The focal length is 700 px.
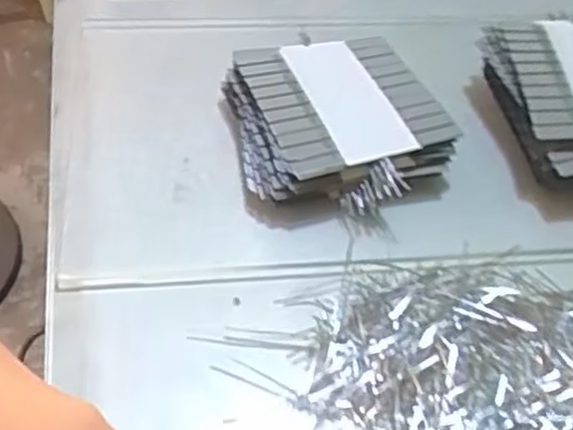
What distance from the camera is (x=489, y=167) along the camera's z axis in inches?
12.97

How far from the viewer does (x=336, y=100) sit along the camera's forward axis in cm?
34.6

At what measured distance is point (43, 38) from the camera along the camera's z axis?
5.119ft

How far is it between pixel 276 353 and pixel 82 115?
155 mm

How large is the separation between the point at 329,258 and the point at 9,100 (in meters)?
1.289

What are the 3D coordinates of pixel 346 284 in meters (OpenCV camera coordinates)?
(0.024, 0.028, 0.278)

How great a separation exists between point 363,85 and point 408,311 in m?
0.122

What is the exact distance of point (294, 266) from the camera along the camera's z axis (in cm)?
28.1

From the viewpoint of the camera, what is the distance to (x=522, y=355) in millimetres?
260

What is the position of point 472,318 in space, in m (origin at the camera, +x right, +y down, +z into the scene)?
(0.071, 0.040, 0.269)

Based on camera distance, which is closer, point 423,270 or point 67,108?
point 423,270

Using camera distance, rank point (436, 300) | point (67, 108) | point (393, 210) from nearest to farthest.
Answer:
point (436, 300) < point (393, 210) < point (67, 108)

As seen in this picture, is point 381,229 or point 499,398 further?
point 381,229

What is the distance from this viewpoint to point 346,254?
0.285 metres

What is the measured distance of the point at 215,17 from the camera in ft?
1.220

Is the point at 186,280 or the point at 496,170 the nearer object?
the point at 186,280

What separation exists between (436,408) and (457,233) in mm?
81

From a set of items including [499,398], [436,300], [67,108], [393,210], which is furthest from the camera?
[67,108]

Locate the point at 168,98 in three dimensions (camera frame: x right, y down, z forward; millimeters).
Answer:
(-57, -57, 339)

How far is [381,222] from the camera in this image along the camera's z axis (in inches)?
11.71

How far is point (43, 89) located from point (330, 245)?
4.136 ft

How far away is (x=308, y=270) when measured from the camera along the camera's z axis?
0.280 metres

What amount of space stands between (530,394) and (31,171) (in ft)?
3.881
